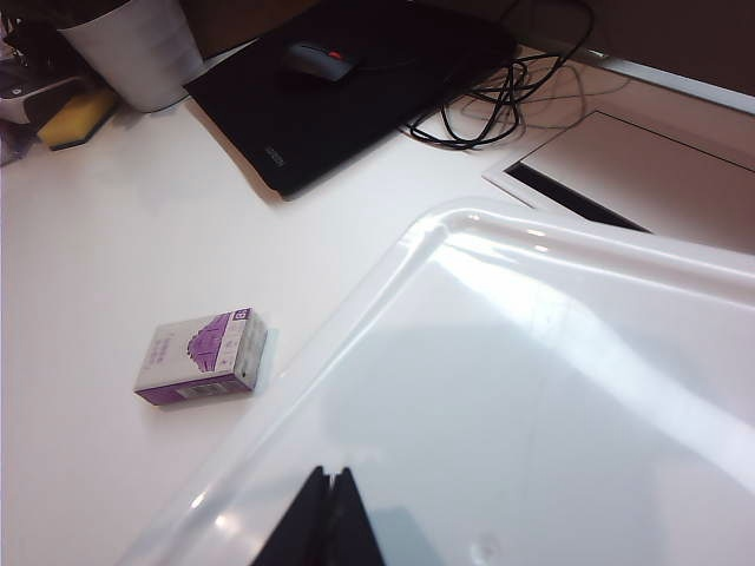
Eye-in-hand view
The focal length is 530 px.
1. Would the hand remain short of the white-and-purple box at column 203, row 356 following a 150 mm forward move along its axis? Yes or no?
Yes
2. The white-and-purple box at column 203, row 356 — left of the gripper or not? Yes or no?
Yes
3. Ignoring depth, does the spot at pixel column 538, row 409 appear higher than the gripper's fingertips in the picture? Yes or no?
Yes
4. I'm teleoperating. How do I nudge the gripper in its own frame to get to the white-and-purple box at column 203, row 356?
Left: 111 mm / down: 140 mm / forward: 204 mm
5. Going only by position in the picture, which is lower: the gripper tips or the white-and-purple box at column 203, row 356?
The gripper tips
